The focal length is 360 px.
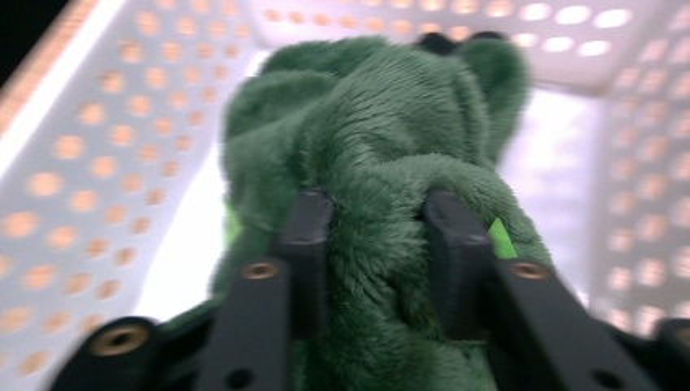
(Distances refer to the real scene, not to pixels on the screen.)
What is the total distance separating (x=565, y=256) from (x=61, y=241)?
0.647 ft

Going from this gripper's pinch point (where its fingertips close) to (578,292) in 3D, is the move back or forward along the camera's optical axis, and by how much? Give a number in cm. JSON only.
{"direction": "forward", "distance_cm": 2.8}

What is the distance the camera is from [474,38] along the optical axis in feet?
0.56

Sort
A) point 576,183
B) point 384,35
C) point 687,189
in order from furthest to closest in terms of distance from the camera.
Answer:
point 384,35 > point 576,183 > point 687,189

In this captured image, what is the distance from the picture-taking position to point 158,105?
157mm

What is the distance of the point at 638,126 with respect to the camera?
137 mm

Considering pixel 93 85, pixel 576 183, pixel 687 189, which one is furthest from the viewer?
pixel 576 183

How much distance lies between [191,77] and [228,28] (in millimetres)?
38

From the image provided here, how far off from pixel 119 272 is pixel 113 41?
95 mm

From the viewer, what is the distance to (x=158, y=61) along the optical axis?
15.2cm

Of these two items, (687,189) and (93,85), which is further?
(93,85)

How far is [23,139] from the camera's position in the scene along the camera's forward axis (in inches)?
4.43

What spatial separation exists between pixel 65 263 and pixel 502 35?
20.8 cm

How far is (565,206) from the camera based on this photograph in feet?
0.51

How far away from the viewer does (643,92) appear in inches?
5.46

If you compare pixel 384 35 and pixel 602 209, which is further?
pixel 384 35

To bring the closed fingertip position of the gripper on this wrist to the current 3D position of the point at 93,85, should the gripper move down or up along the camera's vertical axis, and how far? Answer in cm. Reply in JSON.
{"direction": "up", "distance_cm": 4.7}

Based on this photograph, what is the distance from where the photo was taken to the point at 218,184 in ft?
0.60

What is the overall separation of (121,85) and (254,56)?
0.09 m

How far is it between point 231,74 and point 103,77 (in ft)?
0.24

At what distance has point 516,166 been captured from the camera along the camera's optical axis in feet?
0.54

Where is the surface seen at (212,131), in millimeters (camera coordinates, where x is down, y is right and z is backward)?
(-35, -71, -191)

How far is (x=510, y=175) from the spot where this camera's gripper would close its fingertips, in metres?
0.09

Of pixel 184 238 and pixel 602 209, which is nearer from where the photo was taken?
pixel 602 209

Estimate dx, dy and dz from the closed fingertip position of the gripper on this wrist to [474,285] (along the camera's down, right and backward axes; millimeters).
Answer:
(11, 16, 44)

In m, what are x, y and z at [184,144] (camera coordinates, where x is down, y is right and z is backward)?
(-0.025, -0.079, -0.175)

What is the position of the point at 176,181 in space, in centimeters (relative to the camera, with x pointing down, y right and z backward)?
(-0.7, -8.3, -17.5)
